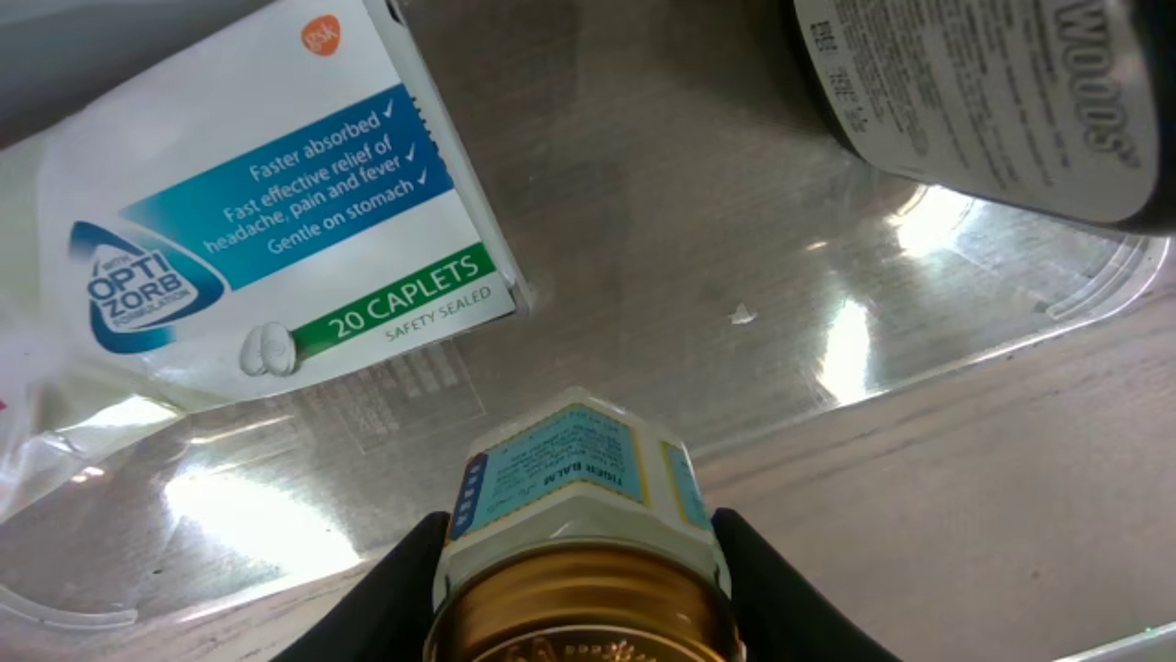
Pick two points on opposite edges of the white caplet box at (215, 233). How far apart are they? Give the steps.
True size ≈ 4.5 cm
Opposite edges: (154, 66), (274, 394)
Size in pixels = √((274 − 154)² + (394 − 66)²) = 349 px
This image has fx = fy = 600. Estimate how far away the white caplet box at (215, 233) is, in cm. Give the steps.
Distance = focal length × true size / size in pixels = 600 × 4.5 / 349 = 7.7 cm
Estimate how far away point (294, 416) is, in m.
0.132
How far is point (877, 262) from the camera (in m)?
0.135
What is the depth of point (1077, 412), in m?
0.165
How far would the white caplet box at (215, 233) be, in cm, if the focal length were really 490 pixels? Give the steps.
Distance = focal length × true size / size in pixels = 490 × 4.5 / 349 = 6.3 cm
